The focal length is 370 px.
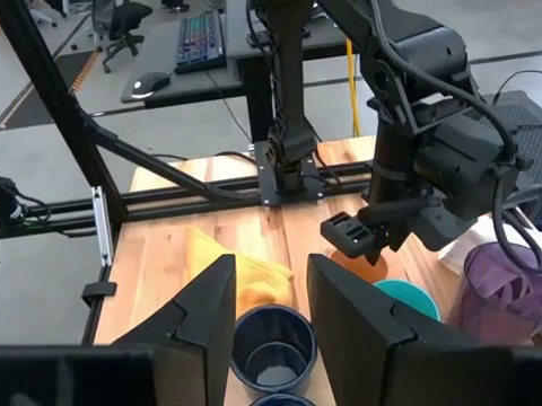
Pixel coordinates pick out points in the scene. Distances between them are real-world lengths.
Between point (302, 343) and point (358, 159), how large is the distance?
1.610 ft

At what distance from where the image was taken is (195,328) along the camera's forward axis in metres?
0.061

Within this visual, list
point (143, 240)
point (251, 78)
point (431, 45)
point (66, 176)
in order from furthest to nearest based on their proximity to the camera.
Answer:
point (66, 176) → point (251, 78) → point (143, 240) → point (431, 45)

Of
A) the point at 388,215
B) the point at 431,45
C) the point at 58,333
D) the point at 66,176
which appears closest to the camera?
the point at 431,45

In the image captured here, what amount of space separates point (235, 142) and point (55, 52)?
9.496 ft

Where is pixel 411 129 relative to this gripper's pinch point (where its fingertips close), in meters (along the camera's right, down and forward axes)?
(0.120, -0.084, 0.219)

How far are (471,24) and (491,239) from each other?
146.77 inches

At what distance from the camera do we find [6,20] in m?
0.471

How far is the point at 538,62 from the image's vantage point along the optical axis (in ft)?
9.401

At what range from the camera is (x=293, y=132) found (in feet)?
2.081

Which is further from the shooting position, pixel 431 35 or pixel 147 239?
pixel 147 239

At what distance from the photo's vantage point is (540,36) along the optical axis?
3.159m

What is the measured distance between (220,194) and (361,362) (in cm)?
67.8

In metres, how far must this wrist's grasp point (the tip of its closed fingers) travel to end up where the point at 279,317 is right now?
0.365

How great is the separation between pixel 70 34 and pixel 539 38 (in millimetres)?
4738

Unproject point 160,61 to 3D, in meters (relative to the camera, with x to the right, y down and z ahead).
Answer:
(-0.348, -0.447, 1.124)

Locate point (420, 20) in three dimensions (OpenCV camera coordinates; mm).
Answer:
(136, -167, 343)

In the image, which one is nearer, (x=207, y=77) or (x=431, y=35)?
(x=431, y=35)

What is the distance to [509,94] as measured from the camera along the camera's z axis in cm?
129.4

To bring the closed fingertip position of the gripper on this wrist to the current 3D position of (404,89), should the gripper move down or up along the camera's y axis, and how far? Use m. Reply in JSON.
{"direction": "up", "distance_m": 0.119}

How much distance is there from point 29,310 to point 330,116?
6.910 ft

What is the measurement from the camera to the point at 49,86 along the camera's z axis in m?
0.536

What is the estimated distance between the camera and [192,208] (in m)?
0.747

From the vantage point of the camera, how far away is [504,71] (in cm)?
283.1

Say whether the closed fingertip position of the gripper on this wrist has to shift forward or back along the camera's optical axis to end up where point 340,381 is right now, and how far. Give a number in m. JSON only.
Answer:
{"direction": "back", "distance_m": 0.025}

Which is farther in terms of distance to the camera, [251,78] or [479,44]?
[479,44]

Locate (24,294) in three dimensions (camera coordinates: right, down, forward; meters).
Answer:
(-1.198, 0.447, 1.662)
